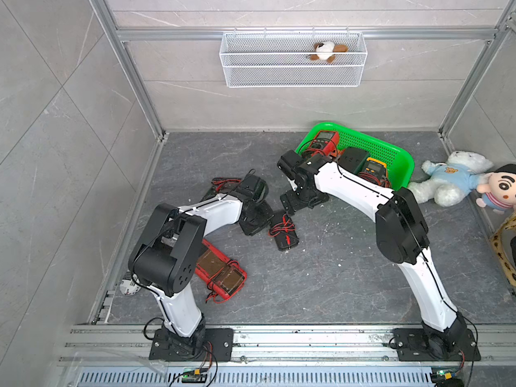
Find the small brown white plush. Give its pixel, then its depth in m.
(323, 50), 0.890 m
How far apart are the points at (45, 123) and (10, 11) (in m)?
0.234
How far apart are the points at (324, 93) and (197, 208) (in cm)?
72.6
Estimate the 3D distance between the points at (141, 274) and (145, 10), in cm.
77.2
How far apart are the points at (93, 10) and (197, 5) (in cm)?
29.2
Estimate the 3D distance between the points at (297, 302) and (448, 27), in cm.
93.5
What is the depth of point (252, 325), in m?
0.792
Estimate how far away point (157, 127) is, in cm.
122.2
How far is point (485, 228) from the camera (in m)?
1.007
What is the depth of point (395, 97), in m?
1.144
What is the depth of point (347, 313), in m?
0.800
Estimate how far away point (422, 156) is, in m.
1.146
